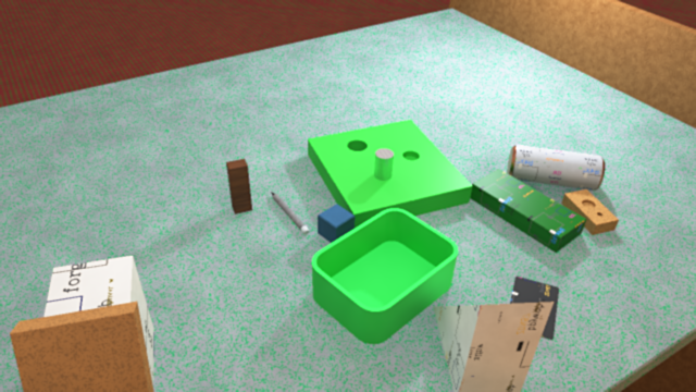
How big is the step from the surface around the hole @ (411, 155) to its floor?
1.0 cm
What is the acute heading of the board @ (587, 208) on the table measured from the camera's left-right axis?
72 deg
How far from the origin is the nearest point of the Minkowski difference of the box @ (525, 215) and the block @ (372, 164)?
0.6 cm
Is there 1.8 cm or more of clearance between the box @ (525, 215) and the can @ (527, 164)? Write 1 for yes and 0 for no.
0
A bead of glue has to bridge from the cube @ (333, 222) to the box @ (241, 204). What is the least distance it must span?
10.6 cm
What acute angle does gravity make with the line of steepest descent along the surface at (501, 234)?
90 deg
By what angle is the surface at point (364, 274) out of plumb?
90 deg
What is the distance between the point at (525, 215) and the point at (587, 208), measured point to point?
10.1 cm
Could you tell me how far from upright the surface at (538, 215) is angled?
90 deg
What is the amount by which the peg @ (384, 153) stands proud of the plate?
3.9 cm
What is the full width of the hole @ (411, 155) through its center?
2.7 cm
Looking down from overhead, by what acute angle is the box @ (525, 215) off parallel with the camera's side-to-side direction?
50 deg
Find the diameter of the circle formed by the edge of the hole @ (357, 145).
3.3 cm
